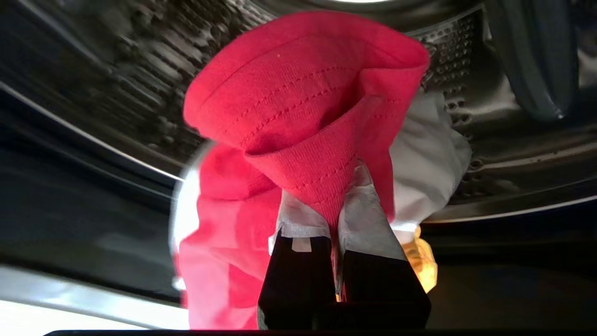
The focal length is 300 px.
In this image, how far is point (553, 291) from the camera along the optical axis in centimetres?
15.1

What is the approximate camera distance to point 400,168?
0.211 metres

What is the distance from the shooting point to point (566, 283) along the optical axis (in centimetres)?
14.9

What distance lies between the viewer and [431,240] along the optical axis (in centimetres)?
21.2

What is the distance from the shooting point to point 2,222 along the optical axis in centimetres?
17.5

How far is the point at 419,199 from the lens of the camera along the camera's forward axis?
206 mm

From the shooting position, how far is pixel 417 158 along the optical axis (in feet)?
0.702

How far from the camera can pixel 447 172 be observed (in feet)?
0.707
